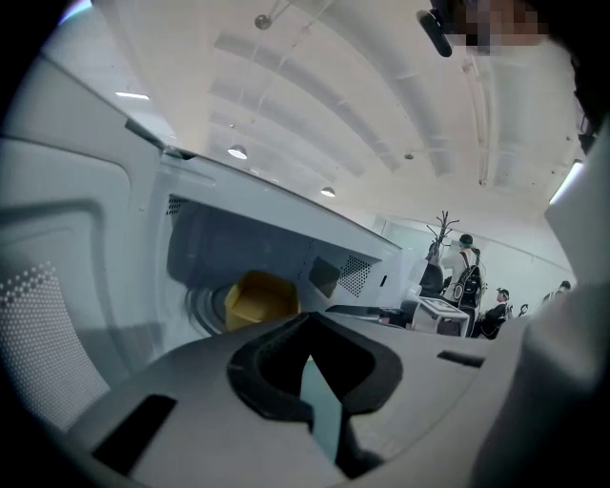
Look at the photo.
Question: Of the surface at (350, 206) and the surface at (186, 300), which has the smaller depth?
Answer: The surface at (186, 300)

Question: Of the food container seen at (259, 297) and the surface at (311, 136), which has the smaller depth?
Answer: The food container seen at (259, 297)

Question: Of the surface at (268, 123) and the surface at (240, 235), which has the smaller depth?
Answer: The surface at (240, 235)

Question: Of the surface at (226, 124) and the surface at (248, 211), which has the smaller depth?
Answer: The surface at (248, 211)

